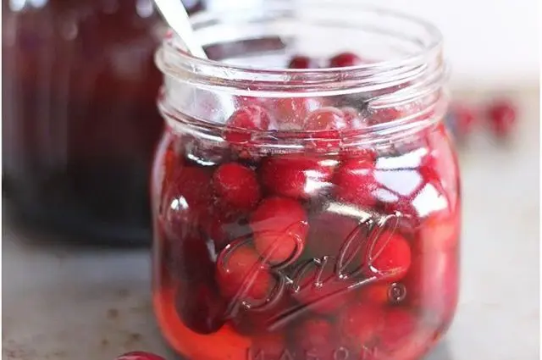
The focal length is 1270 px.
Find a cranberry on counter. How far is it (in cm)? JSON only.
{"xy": [502, 117], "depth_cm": 51.3}
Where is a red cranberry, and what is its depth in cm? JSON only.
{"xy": [297, 174], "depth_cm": 35.4}
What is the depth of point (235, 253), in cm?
35.7
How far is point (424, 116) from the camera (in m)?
0.372
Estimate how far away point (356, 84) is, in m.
0.360
